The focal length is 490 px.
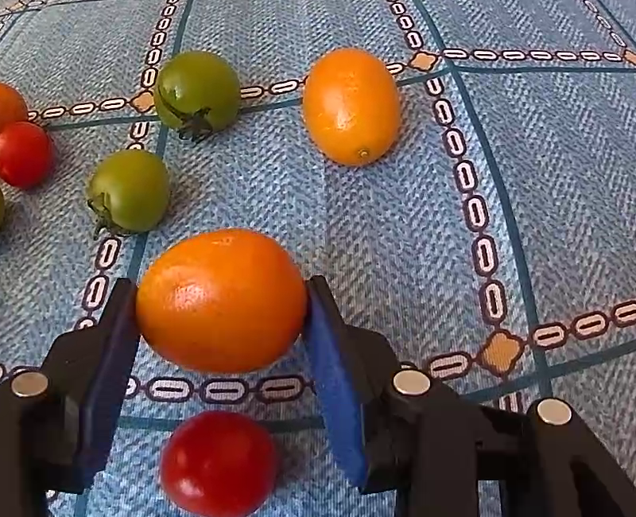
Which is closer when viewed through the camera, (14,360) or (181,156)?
(14,360)

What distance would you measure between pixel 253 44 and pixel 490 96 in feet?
0.379

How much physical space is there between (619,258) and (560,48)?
120 millimetres

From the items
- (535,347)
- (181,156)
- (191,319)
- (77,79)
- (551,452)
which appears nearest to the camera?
(551,452)

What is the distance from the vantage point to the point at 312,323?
0.360ft

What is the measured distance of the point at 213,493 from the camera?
10.0 centimetres

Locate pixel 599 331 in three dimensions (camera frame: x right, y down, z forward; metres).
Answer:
(0.087, 0.026, 0.131)

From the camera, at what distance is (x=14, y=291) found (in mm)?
148

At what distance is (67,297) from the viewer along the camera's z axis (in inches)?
5.81

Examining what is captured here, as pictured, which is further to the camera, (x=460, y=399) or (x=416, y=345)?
(x=416, y=345)

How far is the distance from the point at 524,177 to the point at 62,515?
0.181m

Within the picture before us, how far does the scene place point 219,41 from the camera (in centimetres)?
22.1

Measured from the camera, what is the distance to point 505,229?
152 millimetres

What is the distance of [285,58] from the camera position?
0.694ft

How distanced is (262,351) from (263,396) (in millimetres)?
32

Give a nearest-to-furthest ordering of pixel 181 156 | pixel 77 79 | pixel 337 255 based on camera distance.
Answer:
pixel 337 255 → pixel 181 156 → pixel 77 79

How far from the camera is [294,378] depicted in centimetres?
13.5

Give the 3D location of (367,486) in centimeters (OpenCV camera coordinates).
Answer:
(0.9, 3.6, 7.2)

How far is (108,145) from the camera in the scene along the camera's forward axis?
18.6cm

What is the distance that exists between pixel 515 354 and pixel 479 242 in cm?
3.9

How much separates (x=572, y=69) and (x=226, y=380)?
20.0 centimetres

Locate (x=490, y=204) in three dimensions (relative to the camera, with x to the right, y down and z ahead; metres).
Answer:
(0.059, -0.016, 0.158)

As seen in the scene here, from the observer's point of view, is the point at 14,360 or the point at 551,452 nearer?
the point at 551,452
